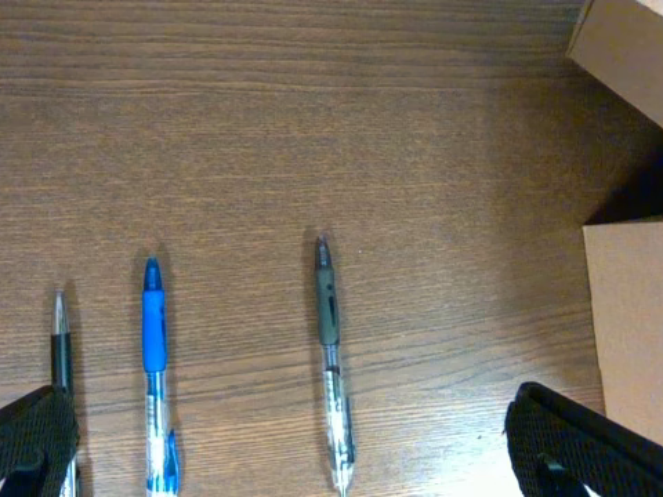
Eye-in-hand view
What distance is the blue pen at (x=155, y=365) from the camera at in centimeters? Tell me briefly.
In camera coordinates, the blue pen at (x=155, y=365) has a depth of 21.9 centimeters.

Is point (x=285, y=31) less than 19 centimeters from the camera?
No.

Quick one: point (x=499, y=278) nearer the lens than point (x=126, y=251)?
No.

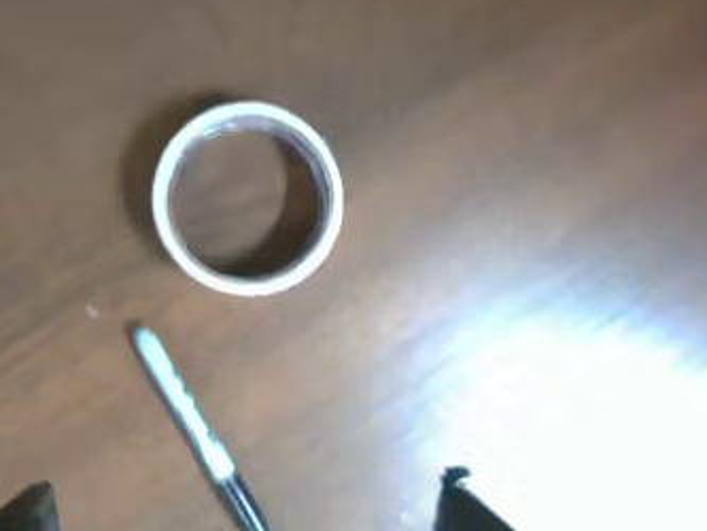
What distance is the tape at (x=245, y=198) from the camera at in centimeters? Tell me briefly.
In camera coordinates, the tape at (x=245, y=198) has a depth of 34.2 centimeters.

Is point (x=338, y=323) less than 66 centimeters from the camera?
Yes.

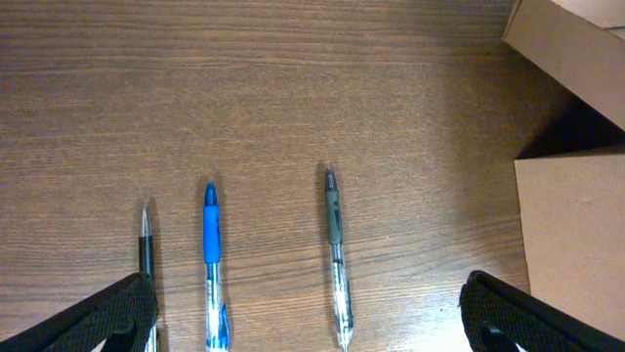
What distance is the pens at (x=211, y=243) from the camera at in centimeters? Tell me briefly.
In camera coordinates, the pens at (x=211, y=243) has a depth of 22.5 centimeters.

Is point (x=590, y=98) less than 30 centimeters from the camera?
Yes.

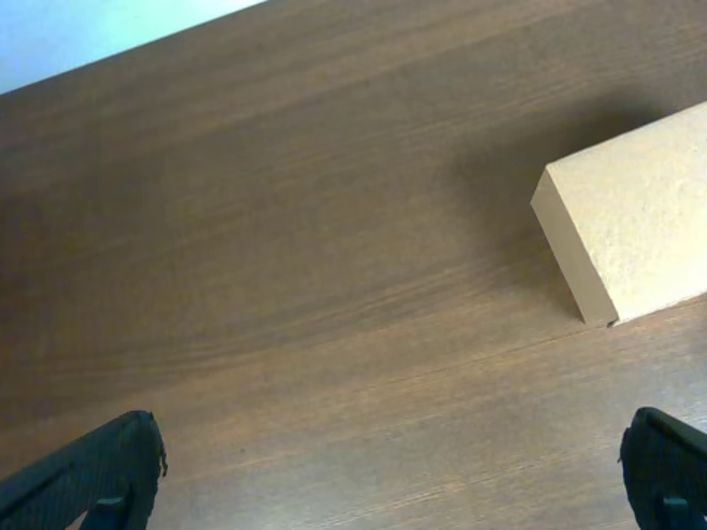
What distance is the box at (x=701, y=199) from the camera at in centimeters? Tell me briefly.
In camera coordinates, the box at (x=701, y=199) has a depth of 33.8 centimeters.

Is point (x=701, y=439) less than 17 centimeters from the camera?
Yes.

